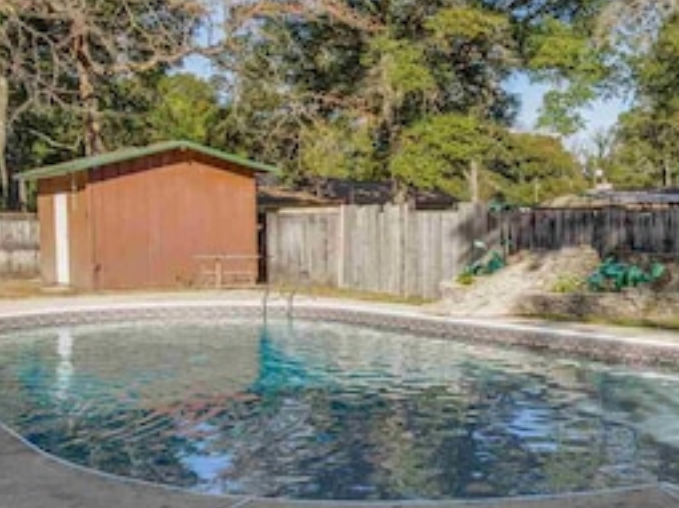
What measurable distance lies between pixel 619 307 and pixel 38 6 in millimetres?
16005

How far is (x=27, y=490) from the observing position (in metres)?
4.01

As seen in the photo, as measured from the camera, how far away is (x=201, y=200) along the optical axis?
1775 cm

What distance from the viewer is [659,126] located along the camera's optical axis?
54.7 feet

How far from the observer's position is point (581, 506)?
3.59 metres

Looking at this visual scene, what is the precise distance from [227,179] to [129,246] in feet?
7.93

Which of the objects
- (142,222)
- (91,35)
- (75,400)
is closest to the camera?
(75,400)

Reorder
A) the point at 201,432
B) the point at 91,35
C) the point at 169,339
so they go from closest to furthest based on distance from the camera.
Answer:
the point at 201,432 → the point at 169,339 → the point at 91,35

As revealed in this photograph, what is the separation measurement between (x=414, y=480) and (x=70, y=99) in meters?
21.6

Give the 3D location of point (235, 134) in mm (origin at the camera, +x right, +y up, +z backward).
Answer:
(-3092, 3708, -26841)

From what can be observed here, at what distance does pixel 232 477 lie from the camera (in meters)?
5.09

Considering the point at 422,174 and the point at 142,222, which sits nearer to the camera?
the point at 142,222

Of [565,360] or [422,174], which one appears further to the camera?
[422,174]

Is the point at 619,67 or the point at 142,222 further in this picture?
the point at 619,67

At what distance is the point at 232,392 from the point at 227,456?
2227mm

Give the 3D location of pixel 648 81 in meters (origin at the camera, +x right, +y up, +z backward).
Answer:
(6.13, 3.43, -16.17)

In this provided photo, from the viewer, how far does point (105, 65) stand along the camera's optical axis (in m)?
22.8

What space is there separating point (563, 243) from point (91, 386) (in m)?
7.44

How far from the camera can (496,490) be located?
4.70 metres

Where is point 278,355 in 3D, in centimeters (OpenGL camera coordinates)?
(-67, -118, -1008)

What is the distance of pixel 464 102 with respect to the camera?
25.5 m

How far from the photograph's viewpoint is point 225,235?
18.0m

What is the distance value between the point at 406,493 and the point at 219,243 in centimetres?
1366
